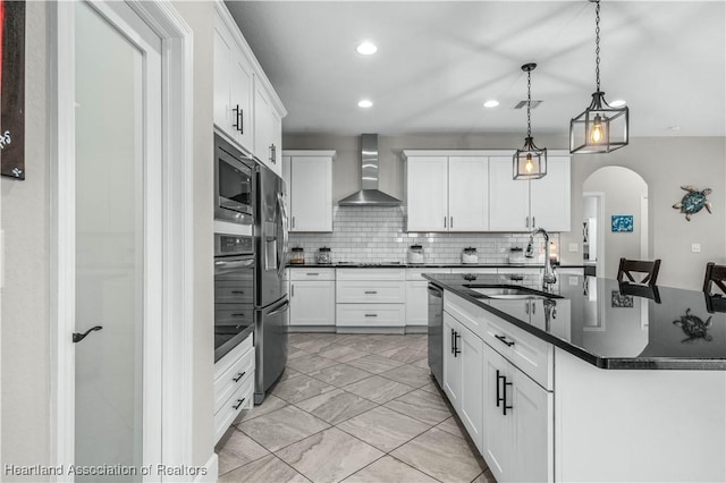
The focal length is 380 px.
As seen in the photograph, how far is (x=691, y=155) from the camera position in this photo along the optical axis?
217 inches

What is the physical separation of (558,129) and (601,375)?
4.95 meters

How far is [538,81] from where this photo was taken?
3.63m

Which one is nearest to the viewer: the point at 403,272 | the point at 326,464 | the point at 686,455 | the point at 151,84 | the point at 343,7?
the point at 686,455

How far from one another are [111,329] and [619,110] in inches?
106

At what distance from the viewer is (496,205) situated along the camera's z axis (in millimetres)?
5219

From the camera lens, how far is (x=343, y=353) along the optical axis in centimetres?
407

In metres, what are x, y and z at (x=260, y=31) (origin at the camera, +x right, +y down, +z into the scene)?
(-0.74, -1.52, 2.76)

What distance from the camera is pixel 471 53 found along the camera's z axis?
308 cm

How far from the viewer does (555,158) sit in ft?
17.0

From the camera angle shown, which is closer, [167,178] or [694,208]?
[167,178]

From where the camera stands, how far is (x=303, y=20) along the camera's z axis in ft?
8.59

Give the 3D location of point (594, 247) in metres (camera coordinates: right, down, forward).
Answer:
(4.98, 0.13, 8.20)

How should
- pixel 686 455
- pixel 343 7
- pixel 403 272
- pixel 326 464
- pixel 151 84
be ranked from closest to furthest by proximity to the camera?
pixel 686 455 → pixel 151 84 → pixel 326 464 → pixel 343 7 → pixel 403 272

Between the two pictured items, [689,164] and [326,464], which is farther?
[689,164]

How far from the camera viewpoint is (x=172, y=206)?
157 cm

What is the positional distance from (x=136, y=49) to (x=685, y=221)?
270 inches

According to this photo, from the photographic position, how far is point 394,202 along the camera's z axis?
5148mm

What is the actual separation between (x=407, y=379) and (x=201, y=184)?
237 centimetres

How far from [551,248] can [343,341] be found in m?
3.25

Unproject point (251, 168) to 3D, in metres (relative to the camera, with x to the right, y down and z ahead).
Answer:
(-0.76, -0.50, 2.61)

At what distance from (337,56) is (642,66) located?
263cm

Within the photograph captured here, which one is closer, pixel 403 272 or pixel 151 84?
pixel 151 84
